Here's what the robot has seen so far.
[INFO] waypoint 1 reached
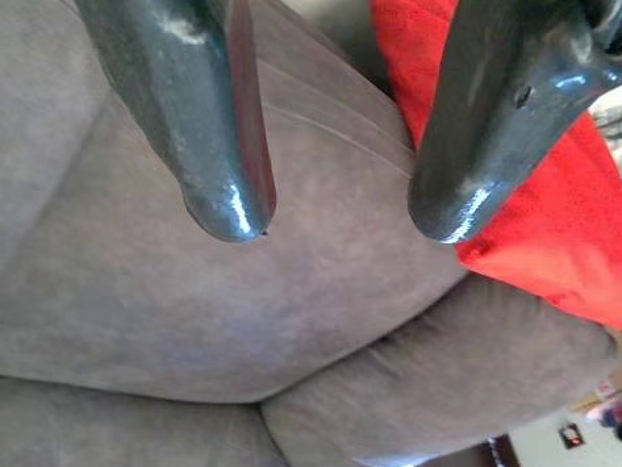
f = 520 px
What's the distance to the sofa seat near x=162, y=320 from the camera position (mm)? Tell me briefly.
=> Somewhere near 593 millimetres.
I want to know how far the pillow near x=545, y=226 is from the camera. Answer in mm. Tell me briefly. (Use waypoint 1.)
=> Around 483 millimetres.
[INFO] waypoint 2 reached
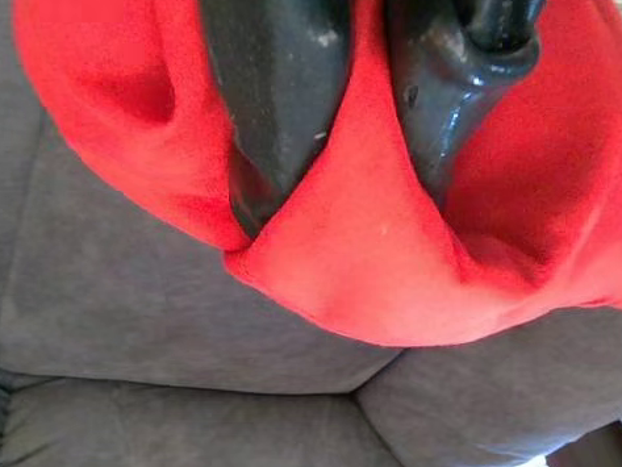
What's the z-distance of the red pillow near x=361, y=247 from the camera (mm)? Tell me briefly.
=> Approximately 68 millimetres.
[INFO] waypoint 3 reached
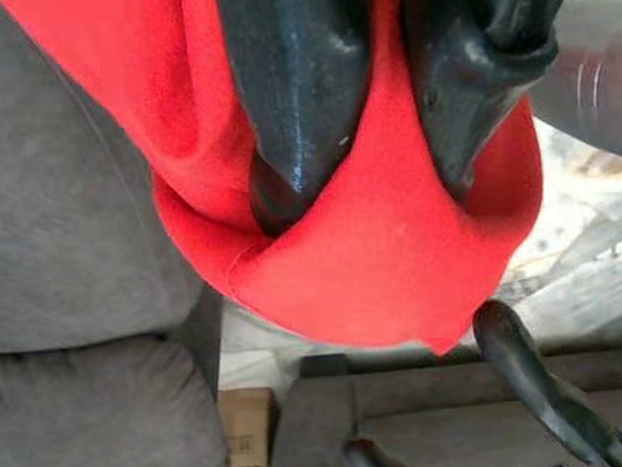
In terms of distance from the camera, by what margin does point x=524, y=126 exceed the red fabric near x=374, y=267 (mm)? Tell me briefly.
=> Point x=524, y=126 sits 42 millimetres further back.
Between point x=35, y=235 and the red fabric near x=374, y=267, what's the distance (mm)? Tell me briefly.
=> About 551 millimetres apart.
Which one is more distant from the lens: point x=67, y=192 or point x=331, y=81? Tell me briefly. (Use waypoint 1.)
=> I think point x=331, y=81.
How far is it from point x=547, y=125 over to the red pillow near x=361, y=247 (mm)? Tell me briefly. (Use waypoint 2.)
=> They're about 57 millimetres apart.
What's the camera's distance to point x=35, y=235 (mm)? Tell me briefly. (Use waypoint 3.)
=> Roughly 541 millimetres.
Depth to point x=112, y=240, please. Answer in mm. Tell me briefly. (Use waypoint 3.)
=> About 584 millimetres.
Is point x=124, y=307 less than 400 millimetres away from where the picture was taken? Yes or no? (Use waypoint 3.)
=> no
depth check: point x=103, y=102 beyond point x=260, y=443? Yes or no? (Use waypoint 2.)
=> no
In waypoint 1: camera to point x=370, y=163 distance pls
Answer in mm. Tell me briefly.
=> Somewhere near 547 millimetres.
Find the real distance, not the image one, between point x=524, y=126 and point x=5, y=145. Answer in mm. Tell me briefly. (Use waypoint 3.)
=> I get 487 millimetres.
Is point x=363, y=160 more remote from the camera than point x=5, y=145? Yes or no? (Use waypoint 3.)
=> no
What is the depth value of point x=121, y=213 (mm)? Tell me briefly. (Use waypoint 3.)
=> About 580 millimetres.
